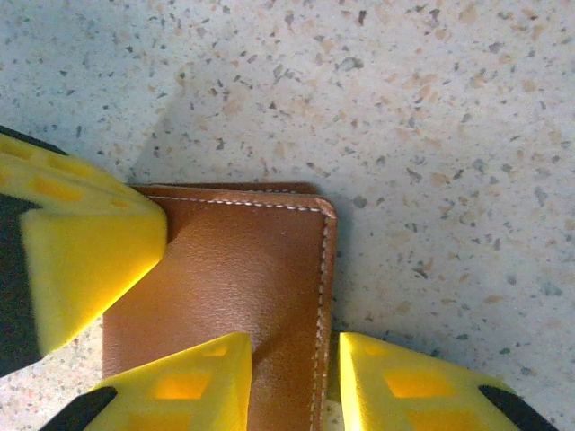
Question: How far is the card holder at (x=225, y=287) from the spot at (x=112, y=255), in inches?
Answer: roughly 1.2 inches

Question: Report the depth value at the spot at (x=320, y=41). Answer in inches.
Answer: Depth: 3.8 inches.

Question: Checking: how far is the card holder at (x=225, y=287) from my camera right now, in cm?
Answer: About 10.1 centimetres.

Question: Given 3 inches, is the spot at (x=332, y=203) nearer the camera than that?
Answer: Nope.

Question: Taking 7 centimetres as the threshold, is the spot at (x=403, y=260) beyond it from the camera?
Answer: Yep.

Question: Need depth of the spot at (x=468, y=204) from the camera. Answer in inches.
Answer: Maybe 3.4 inches.

